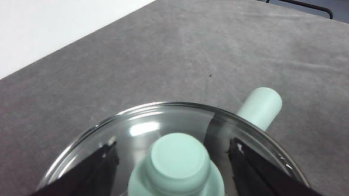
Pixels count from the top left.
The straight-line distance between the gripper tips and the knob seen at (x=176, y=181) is 1.5cm.
